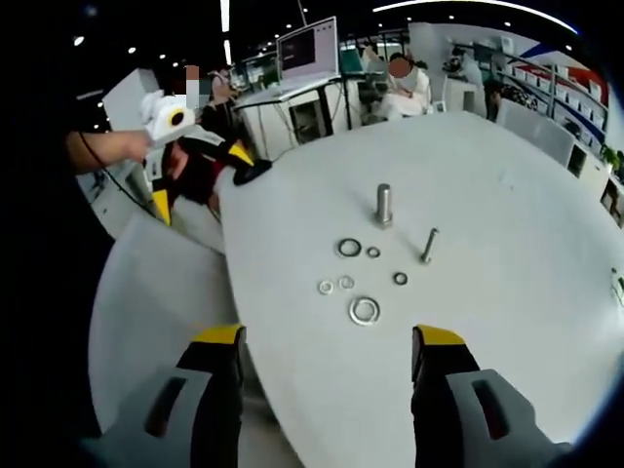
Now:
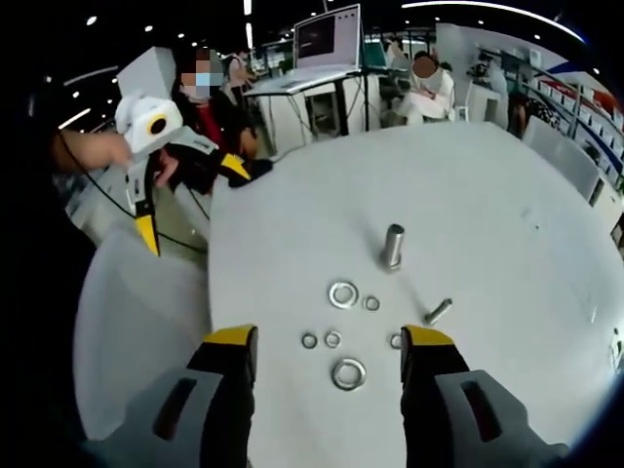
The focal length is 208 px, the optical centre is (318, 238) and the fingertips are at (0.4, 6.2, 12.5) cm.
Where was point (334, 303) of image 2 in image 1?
[342, 256]
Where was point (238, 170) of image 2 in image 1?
[245, 158]
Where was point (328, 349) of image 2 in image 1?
[342, 292]
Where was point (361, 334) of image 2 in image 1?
[369, 277]
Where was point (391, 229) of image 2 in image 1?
[380, 189]
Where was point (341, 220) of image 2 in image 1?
[338, 196]
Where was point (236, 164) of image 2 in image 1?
[242, 153]
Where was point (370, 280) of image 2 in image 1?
[369, 235]
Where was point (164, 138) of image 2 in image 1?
[180, 131]
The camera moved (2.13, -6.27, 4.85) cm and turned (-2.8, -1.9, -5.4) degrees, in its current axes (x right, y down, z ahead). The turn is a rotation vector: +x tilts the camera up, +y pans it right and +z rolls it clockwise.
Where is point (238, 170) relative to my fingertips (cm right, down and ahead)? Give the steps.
In image 1: (245, 158)
Lens distortion: too large to triangulate
Depth by eye ≈ 24.5 cm
Right of the camera ≈ -10.4 cm
Down from the camera ≈ -8.9 cm
From the fingertips = (right, down, depth) - fingertips = (-10.4, -8.9, 24.5) - (0.4, 6.2, 12.5) = (-10.8, -15.1, 12.0) cm
Between the fingers? no
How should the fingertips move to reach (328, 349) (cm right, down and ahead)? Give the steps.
In image 1: (342, 292)
Lens distortion: too large to triangulate
Depth by eye ≈ 20.1 cm
Right of the camera ≈ 1.0 cm
Down from the camera ≈ 12.0 cm
From the fingertips = (right, down, depth) - fingertips = (1.0, 12.0, 20.1) - (0.4, 6.2, 12.5) = (0.6, 5.8, 7.6) cm
Between the fingers? no
